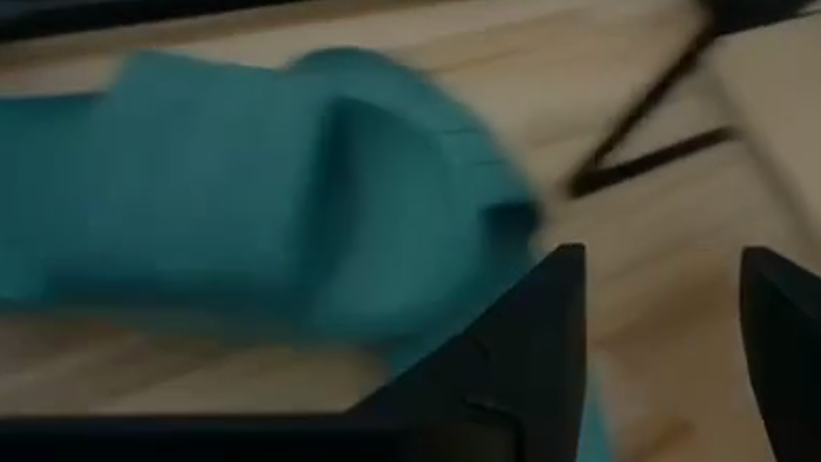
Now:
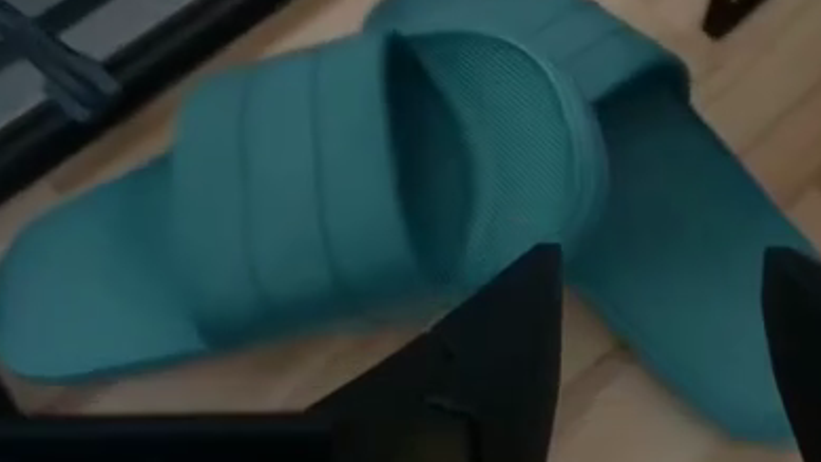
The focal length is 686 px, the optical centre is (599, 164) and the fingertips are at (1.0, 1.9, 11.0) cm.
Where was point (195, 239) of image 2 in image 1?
[96, 194]
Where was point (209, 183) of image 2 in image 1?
[131, 149]
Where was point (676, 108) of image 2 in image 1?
[520, 241]
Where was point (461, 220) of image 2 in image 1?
[339, 264]
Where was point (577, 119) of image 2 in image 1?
[465, 219]
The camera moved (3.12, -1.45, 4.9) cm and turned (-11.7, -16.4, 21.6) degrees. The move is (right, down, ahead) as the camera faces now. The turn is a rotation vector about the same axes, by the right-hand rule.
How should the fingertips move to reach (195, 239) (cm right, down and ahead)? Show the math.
Match in image 1: (96, 194)
Lens distortion: small
Without the rotation = (96, 194) rotated by (11.7, 16.4, -21.6) degrees = (365, 185)
Parallax in x = 365 - 195 = 170 px
Pixels from centre = 365 - 599 = -234 px
Depth = (focal length · move right - pixels from centre · move ahead) / parallax = (686 · 3.12 - (-234) · 4.9) / 170 = (2140.32 - (-1146.6)) / 170 = 3286.92 / 170 = 19.3 cm
Right of the camera ≈ -11.5 cm
Down from the camera ≈ 2.2 cm
Offset = (right, down, depth) - fingertips = (-11.5, 2.2, 19.3) - (1.0, 1.9, 11.0) = (-12.5, 0.3, 8.3) cm
Between the fingers? no
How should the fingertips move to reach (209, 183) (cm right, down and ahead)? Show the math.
Match in image 1: (131, 149)
Lens distortion: small
Without the rotation = (131, 149) rotated by (11.7, 16.4, -21.6) degrees = (372, 139)
Parallax in x = 372 - 209 = 163 px
Pixels from centre = 372 - 599 = -227 px
Depth = (focal length · move right - pixels from centre · move ahead) / parallax = (686 · 3.12 - (-227) · 4.9) / 163 = (2140.32 - (-1112.3)) / 163 = 3252.62 / 163 = 20.0 cm
Right of the camera = (x - centre x) · depth / focal length = (209 - 599) · 20.0 / 686 = -11.4 cm
Down from the camera = (y - centre y) · depth / focal length = (183 - 164) · 20.0 / 686 = 0.6 cm
Offset = (right, down, depth) - fingertips = (-11.4, 0.6, 20.0) - (1.0, 1.9, 11.0) = (-12.4, -1.3, 9.0) cm
Between the fingers? no
